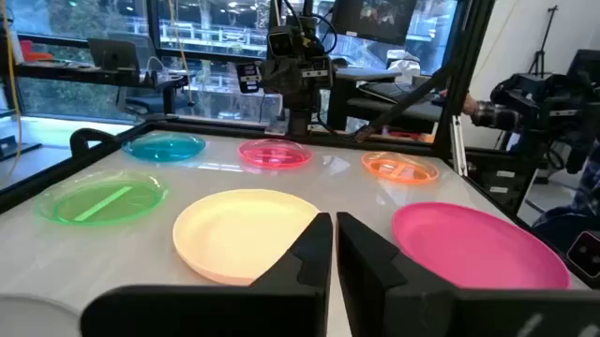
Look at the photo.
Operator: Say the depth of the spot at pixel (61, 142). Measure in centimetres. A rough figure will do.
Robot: 268 centimetres
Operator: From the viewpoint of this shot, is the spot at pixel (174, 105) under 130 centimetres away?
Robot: no
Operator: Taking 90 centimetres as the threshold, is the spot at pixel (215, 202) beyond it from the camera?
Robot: no
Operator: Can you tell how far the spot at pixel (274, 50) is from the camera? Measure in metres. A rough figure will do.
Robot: 0.56 metres
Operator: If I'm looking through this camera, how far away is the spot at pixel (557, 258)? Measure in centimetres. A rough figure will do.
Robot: 36 centimetres
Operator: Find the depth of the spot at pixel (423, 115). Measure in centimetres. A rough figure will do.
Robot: 96 centimetres
